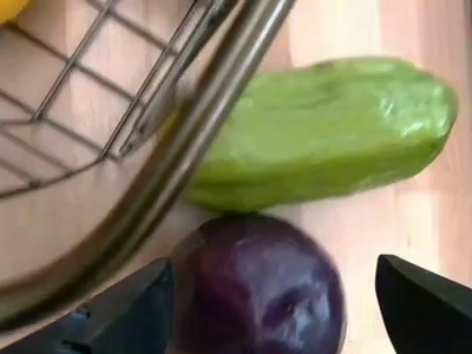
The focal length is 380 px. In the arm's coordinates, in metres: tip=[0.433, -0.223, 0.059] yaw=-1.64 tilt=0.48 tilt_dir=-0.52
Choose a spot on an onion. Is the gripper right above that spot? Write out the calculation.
Onion: at (259, 309)
Where the gripper would land: (264, 275)
Gap right in the image ≈ -0.001 m
Gap up in the image ≈ -0.009 m
Image right, in the arm's axes = (cos(yaw), sin(yaw)) = (cos(-1.64), sin(-1.64)) = (-0.069, -0.998)
Image up, in the arm's axes = (-sin(yaw), cos(yaw)) = (0.998, -0.069)
Move = gap right × image right + gap up × image up = -0.001 × (-0.069, -0.998) + (-0.009) × (0.998, -0.069) = (-0.009, 0.002) m
Target = tip + move = (0.433, -0.223) + (-0.009, 0.002) = (0.424, -0.221) m
Distance to move = √((-0.009)² + 0.002²) = 0.009 m
Lined up (within 0.02 m)? 0.009 < 0.02, so yes
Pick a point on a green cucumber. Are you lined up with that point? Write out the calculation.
Green cucumber: at (329, 128)
Where the gripper would land: (264, 275)
Gap right in the image ≈ 0.024 m
Gap up in the image ≈ 0.048 m
Image right, in the arm's axes = (cos(yaw), sin(yaw)) = (cos(-1.64), sin(-1.64)) = (-0.069, -0.998)
Image up, in the arm's axes = (-sin(yaw), cos(yaw)) = (0.998, -0.069)
Move = gap right × image right + gap up × image up = 0.024 × (-0.069, -0.998) + 0.048 × (0.998, -0.069) = (0.046, -0.027) m
Target = tip + move = (0.433, -0.223) + (0.046, -0.027) = (0.479, -0.250) m
Distance to move = √(0.046² + (-0.027)²) = 0.053 m
Lined up (within 0.02 m)? 0.053 ≥ 0.02, so no
